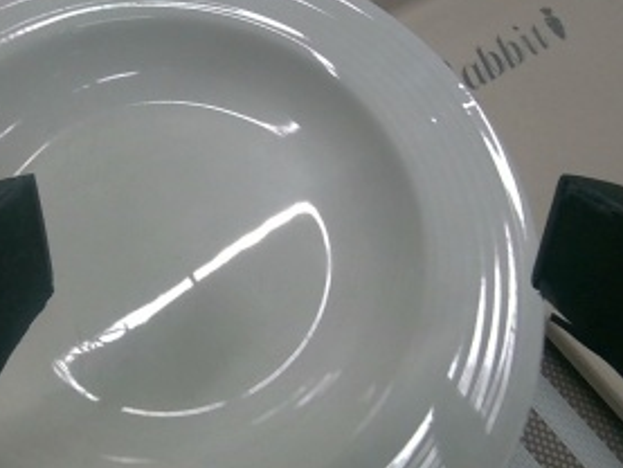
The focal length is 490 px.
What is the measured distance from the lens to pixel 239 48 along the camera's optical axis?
0.173m

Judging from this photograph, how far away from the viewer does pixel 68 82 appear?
158 millimetres

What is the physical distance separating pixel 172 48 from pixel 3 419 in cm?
12.9

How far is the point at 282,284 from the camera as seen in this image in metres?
0.155

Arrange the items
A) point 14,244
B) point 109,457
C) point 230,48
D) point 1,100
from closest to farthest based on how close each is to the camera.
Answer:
point 14,244, point 109,457, point 1,100, point 230,48

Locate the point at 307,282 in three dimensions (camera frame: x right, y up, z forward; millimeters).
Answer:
(-2, -15, 157)

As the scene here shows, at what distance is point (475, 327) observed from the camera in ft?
0.451

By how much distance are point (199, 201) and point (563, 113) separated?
0.527 ft

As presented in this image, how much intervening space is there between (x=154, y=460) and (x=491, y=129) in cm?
14.2

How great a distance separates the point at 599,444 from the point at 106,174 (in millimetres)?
181

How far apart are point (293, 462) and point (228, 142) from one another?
0.105 meters

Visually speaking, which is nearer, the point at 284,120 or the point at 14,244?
the point at 14,244

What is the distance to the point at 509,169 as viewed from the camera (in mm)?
158

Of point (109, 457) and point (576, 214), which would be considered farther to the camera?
point (109, 457)

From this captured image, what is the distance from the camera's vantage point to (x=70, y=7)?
15.6 centimetres

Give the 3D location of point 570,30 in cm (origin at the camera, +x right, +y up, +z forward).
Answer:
(12.1, 9.6, 24.3)

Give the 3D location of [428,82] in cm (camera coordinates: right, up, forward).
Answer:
(3.9, 5.1, 16.9)

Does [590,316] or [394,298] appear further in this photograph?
[394,298]

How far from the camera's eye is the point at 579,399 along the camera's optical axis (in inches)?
6.64

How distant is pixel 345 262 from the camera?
0.525 ft

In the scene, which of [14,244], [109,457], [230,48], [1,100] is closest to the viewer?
[14,244]

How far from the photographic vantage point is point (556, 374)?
171mm

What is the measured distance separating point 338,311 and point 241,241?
1.50 inches
